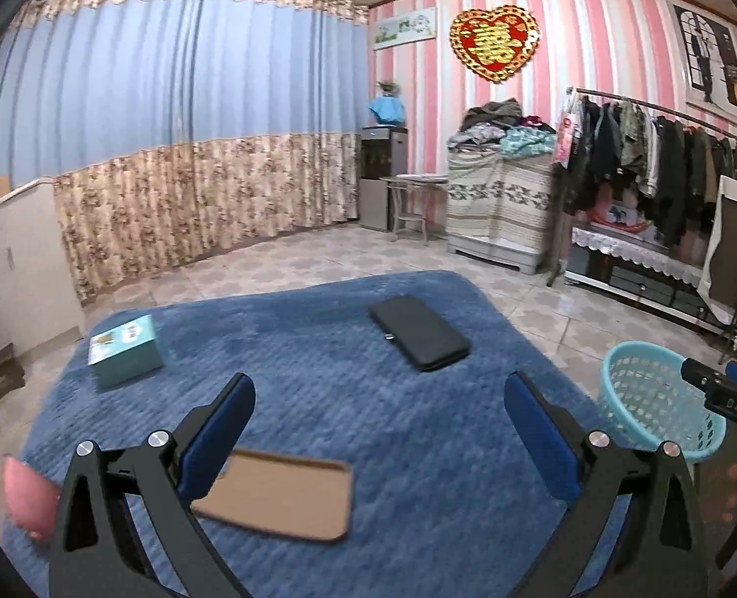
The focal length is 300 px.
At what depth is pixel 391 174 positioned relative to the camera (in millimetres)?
2671

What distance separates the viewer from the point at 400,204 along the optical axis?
2711mm

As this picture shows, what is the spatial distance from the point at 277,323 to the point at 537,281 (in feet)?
6.179

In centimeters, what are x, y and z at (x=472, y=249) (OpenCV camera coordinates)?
(76.7, -36.5, 214.2)

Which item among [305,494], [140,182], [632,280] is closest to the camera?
[305,494]

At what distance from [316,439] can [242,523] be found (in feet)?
0.359

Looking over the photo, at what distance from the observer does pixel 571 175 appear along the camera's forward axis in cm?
141.7

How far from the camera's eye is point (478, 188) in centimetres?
193.1

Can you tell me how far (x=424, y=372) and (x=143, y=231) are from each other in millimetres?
2298

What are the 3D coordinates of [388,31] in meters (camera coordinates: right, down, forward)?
(0.179, -2.777, 2.251)

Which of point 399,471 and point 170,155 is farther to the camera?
point 170,155

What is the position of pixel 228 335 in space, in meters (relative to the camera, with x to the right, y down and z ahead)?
(-0.202, 0.054, 0.405)

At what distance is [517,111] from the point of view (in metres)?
1.696

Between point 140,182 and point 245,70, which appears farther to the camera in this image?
point 245,70

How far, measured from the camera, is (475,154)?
1840 millimetres

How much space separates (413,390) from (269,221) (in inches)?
101.63

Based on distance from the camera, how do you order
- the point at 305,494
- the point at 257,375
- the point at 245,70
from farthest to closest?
1. the point at 245,70
2. the point at 257,375
3. the point at 305,494

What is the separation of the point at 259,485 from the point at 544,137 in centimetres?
218.6

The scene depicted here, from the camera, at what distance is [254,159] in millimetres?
2239

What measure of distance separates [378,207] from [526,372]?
8.861 feet

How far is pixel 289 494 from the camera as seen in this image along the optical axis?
0.671 ft

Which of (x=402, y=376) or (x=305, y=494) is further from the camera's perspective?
(x=402, y=376)

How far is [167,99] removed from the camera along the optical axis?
1491mm
